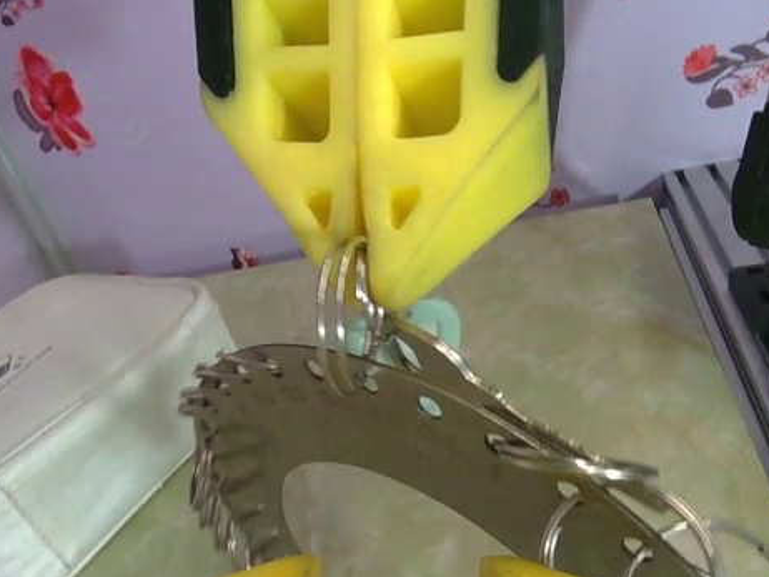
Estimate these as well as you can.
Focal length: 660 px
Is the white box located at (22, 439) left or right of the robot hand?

left

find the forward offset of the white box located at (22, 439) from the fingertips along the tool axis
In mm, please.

231 mm

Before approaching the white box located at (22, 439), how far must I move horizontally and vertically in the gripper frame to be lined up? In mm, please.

222 mm left, then 162 mm down

